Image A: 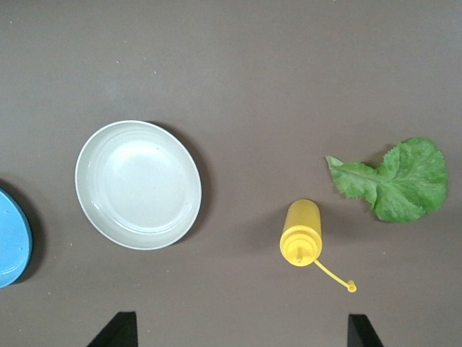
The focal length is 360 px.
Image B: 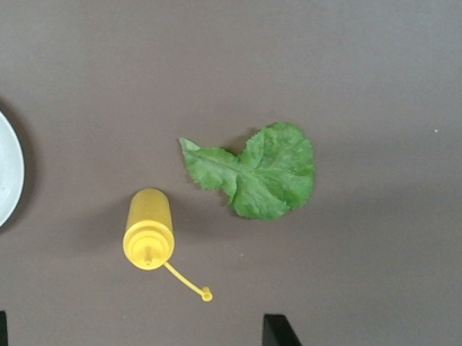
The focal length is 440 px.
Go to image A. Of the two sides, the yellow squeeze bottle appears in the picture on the right.
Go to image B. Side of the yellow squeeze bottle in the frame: left.
